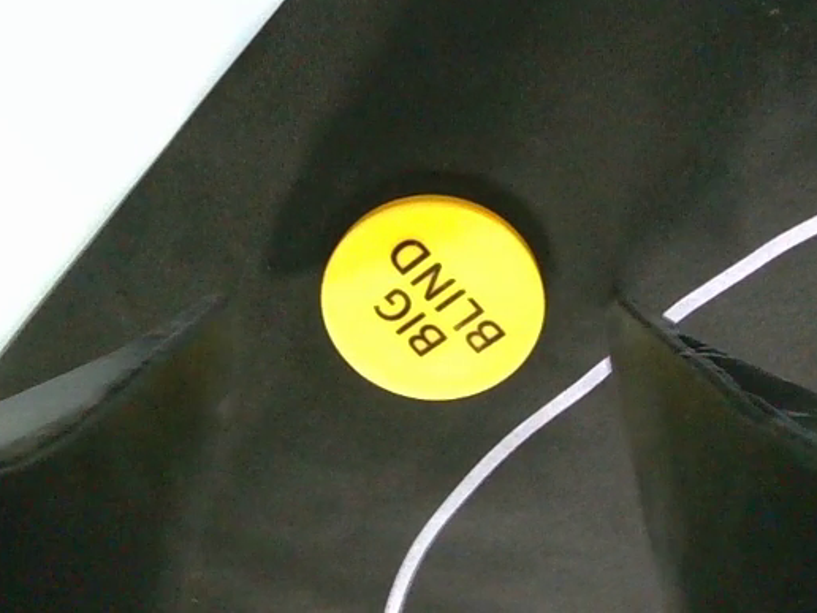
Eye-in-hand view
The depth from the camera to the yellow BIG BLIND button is 0.151 m.
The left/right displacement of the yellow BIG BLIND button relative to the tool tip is 0.003 m to the right.
